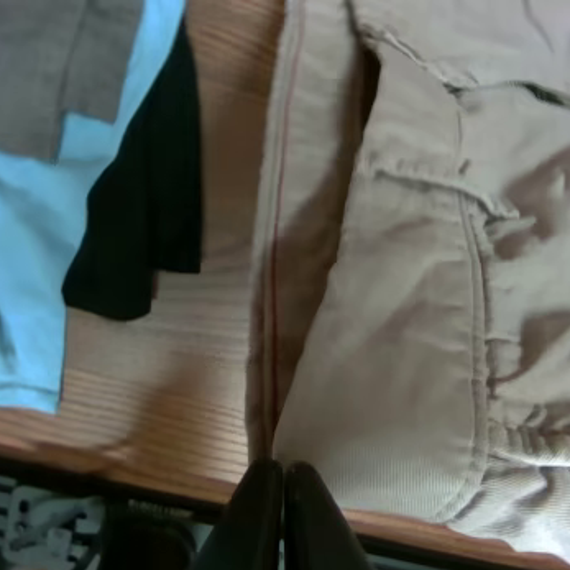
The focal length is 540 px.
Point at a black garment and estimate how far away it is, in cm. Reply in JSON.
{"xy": [143, 235], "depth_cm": 30.7}
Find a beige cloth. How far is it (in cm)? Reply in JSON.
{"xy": [549, 388], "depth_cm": 28.1}
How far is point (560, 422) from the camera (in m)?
0.28
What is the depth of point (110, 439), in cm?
38.1
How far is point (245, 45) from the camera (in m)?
0.30
